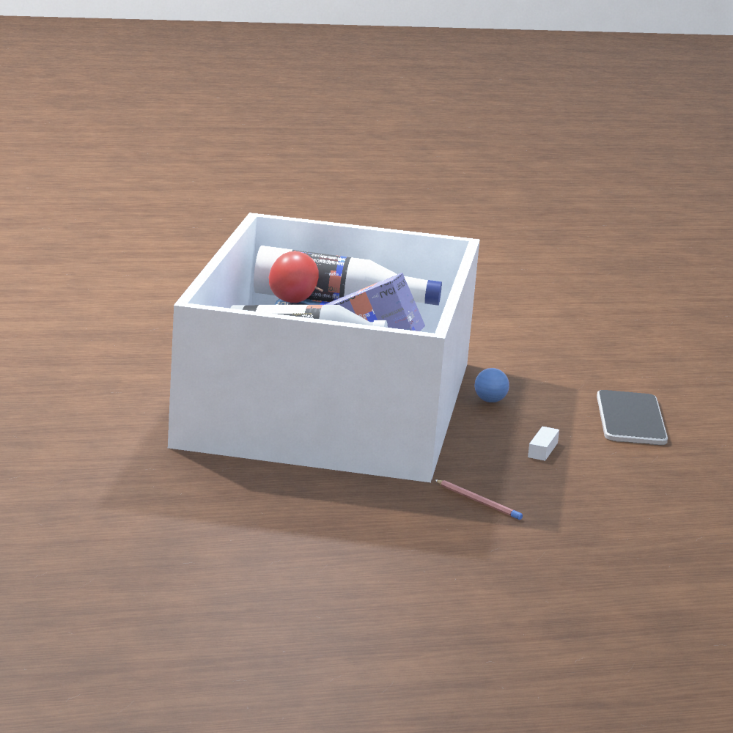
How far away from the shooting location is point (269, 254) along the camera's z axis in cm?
236.4

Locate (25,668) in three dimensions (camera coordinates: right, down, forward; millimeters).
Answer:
(-298, 263, 1653)

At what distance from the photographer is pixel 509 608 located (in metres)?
1.830

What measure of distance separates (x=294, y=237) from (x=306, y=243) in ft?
0.058

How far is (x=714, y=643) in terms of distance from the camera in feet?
5.886

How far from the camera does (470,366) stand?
2.468 m

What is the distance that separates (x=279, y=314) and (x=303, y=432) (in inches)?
5.33

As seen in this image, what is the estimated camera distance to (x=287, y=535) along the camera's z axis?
1.946 meters

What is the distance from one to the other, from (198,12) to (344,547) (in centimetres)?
296.4

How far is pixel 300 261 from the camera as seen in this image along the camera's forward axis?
2.297m

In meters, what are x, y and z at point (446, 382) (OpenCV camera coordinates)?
(0.090, 0.019, 2.144)

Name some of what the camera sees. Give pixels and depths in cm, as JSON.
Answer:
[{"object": "pencil", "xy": [480, 499], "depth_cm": 205.7}, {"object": "ball", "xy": [492, 385], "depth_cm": 232.6}]

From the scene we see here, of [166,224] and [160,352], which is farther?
[166,224]

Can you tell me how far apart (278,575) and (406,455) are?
0.291 meters

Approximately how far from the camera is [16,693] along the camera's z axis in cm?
161.3

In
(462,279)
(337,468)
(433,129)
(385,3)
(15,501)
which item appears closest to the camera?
(15,501)

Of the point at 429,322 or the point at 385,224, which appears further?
the point at 385,224

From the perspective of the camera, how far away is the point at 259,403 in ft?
6.897
